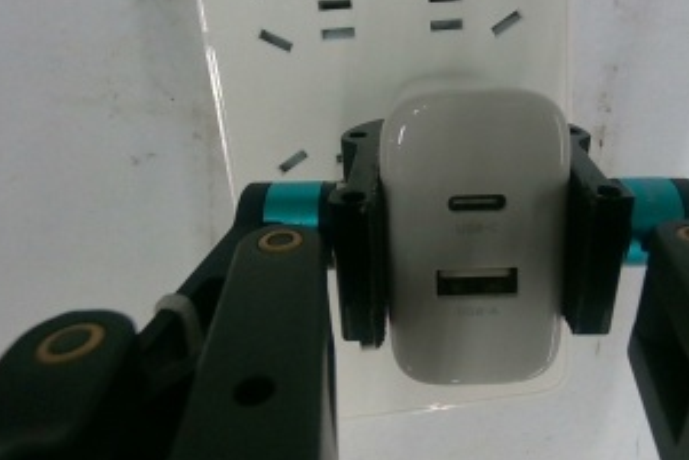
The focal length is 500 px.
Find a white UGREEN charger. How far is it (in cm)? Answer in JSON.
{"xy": [472, 138], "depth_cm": 8.5}
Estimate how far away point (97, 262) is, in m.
0.152
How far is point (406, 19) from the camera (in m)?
0.115
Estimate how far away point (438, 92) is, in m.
0.086
